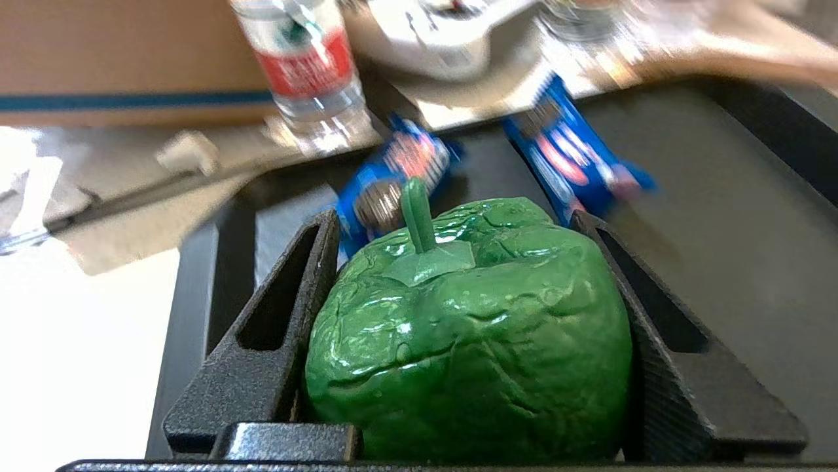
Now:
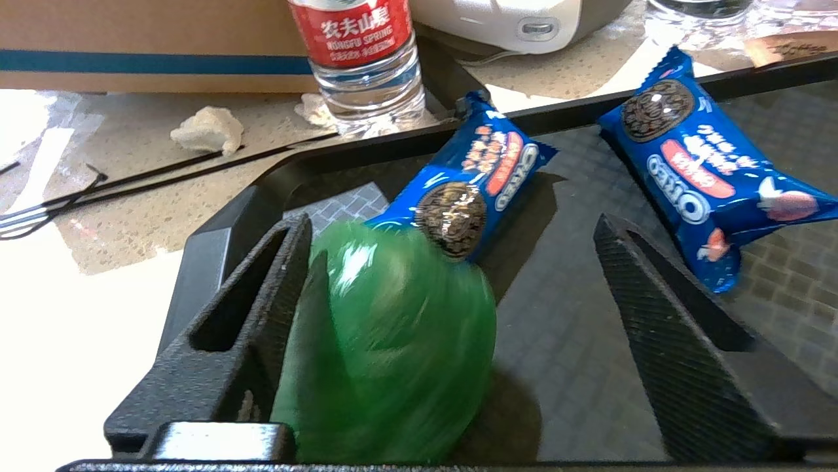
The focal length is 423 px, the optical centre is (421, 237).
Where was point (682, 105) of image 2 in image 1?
[557, 118]
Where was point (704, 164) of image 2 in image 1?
[570, 160]
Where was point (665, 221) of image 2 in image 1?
[552, 201]
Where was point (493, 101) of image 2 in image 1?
[424, 119]
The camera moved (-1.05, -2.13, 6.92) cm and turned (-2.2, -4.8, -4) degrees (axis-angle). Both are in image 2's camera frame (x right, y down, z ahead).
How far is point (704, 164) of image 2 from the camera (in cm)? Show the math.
Same point in image 1: (570, 160)
Lens distortion: small
Without the rotation = (570, 160) rotated by (2.2, 4.8, 4) degrees = (618, 152)
Parallax in x = 618 - 704 = -86 px
Pixels from centre = 618 - 421 = 197 px
Depth = (focal length × move right - pixels from centre × move ahead) / parallax = (423 × (-1.05) - 197 × 6.92) / (-86) = (-444.15 - 1363.24) / (-86) = -1807.39 / (-86) = 21.0 cm
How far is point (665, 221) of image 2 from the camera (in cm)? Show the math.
Same point in image 1: (552, 201)
Lens distortion: small
Without the rotation = (552, 201) rotated by (2.2, 4.8, 4) degrees = (595, 194)
Parallax in x = 595 - 665 = -70 px
Pixels from centre = 595 - 421 = 174 px
Depth = (focal length × move right - pixels from centre × move ahead) / parallax = (423 × (-1.05) - 174 × 6.92) / (-70) = (-444.15 - 1204.08) / (-70) = -1648.23 / (-70) = 23.5 cm
